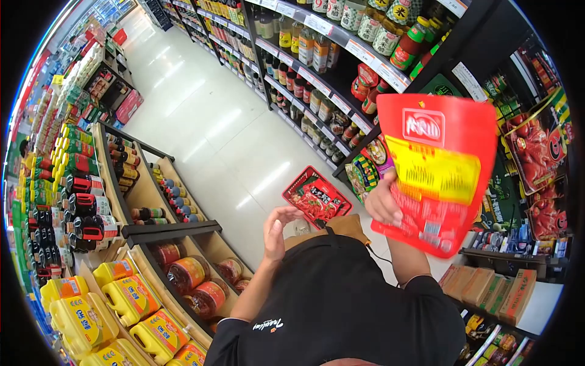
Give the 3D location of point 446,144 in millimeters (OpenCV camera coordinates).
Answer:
(156, -40, 140)

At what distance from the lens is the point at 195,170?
4.783ft

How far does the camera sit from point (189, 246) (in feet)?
2.772

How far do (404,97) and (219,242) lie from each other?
1.341 metres

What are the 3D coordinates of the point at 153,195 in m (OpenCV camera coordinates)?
(-0.776, 0.060, 0.851)

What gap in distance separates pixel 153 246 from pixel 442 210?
911mm

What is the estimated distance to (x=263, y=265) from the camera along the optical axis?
0.402 metres

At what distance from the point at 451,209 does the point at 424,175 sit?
5.9 centimetres

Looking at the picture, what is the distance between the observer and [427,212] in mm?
198

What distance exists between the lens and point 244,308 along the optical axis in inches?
14.60

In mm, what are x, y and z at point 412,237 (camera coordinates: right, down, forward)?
(199, 87, 254)

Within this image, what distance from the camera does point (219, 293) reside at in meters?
0.691

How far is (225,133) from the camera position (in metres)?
1.516

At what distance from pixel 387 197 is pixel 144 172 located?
1.192 m

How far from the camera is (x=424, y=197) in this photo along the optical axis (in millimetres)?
191

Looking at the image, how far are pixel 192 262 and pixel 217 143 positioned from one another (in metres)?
1.057

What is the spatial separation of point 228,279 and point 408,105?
107.4cm

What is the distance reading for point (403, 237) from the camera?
0.896 ft
